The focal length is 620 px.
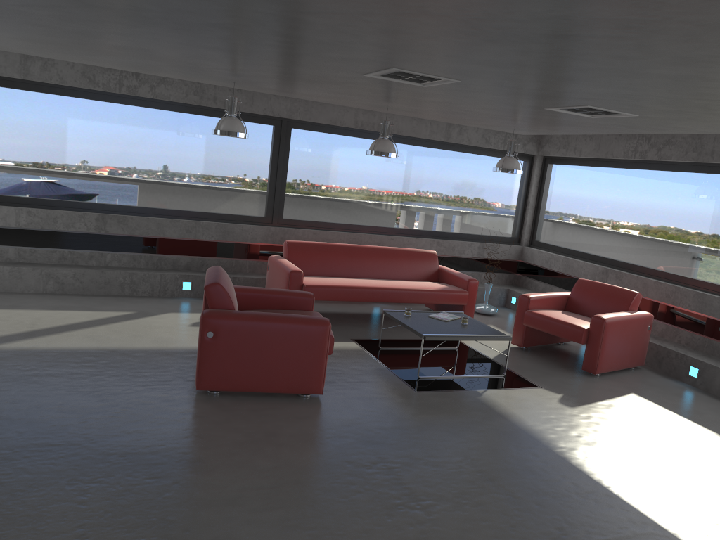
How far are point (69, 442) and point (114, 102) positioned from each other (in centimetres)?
508

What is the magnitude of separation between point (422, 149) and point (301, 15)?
21.1 feet

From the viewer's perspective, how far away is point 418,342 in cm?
730

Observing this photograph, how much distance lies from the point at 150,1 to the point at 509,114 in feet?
13.7

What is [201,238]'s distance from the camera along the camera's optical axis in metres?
8.34

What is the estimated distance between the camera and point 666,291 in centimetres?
769

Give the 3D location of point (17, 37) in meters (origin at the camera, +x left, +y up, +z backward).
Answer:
(2.86, 1.94, -5.21)

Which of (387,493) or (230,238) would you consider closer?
(387,493)

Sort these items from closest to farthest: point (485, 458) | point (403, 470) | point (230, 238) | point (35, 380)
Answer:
point (403, 470) < point (485, 458) < point (35, 380) < point (230, 238)

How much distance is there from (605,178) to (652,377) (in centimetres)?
321

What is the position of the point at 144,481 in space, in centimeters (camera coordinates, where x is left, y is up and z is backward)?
(124, -122, -358)

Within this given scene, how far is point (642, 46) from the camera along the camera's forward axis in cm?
298

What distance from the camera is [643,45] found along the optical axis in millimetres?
2954

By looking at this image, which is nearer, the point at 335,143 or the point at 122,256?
the point at 122,256

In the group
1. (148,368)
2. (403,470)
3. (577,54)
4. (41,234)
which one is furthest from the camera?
(41,234)

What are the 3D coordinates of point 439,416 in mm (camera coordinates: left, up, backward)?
(-652, -1197, -5091)

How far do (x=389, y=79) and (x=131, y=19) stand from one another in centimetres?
202

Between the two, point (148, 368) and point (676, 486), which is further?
point (148, 368)

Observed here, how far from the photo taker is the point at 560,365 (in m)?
7.03

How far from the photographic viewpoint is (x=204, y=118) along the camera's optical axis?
8199mm

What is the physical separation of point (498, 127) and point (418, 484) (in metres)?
5.43

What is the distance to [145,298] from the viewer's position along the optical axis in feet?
25.5

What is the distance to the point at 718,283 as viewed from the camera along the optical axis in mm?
7257
